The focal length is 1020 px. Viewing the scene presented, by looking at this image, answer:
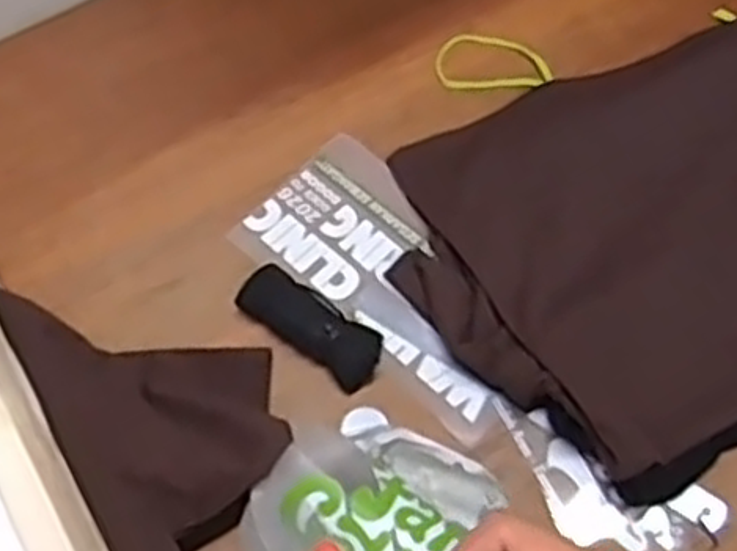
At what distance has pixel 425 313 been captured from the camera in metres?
0.86

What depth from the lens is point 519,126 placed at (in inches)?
37.48

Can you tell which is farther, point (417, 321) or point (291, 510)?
point (417, 321)

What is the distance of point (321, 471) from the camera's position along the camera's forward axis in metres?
0.74

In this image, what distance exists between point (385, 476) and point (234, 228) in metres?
0.28

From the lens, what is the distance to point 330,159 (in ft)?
3.08

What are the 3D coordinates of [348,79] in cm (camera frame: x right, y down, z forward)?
(-1.9, -19.0, 97.3)

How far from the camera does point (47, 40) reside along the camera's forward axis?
1.01 meters

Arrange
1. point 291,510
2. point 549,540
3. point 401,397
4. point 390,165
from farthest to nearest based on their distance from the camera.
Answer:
point 390,165 > point 401,397 > point 291,510 > point 549,540

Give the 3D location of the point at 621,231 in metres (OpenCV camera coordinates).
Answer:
(0.223, -0.040, 0.891)

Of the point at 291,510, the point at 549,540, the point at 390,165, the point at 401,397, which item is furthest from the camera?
the point at 390,165

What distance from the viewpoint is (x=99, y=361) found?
838 mm

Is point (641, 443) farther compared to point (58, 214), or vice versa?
point (58, 214)

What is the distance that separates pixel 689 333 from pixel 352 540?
33.8cm

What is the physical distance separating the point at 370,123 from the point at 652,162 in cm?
26.7

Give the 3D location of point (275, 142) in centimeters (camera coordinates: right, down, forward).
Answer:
(-8.6, -12.6, 94.8)

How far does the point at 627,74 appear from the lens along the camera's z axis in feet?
3.23

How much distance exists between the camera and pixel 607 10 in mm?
1018

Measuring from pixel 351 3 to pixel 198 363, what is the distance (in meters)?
0.41

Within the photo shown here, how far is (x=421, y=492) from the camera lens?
76.2 cm

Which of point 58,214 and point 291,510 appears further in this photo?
point 58,214

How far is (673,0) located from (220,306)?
1.817ft

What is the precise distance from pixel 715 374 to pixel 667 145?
0.23 metres
